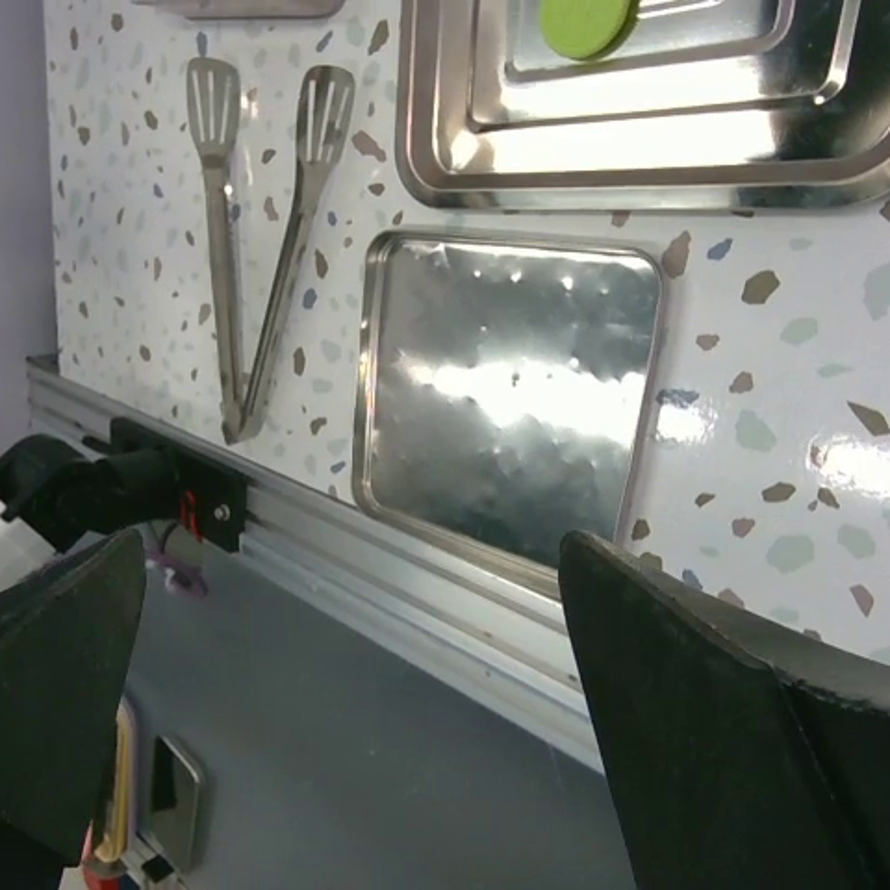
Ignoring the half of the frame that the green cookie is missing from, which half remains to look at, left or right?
right
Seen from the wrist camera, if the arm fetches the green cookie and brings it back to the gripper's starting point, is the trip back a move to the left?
yes
